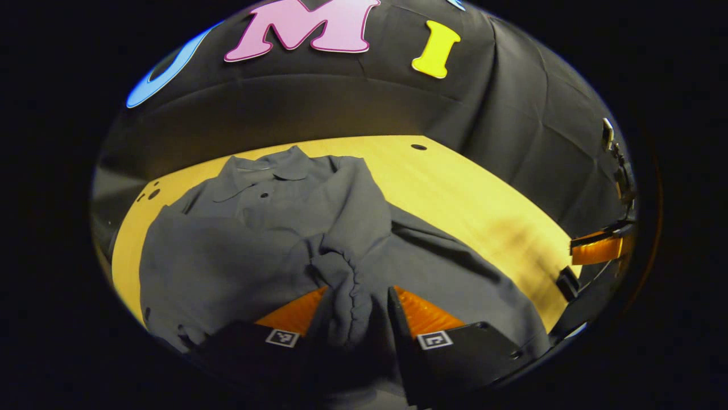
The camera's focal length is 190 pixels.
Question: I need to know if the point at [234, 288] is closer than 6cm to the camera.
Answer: No

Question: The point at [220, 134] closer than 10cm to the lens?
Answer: No

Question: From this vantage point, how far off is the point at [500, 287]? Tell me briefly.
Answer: Around 15.2cm.

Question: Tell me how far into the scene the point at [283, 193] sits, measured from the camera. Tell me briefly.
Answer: About 26.2cm from the camera.

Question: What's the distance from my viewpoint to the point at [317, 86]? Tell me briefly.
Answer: Close to 35.9cm.

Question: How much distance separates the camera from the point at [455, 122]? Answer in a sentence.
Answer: The depth is 58.0cm.

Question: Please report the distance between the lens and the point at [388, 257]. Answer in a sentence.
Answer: It's 19.0cm away.

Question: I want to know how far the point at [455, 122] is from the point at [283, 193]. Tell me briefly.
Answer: 68.8cm or so.

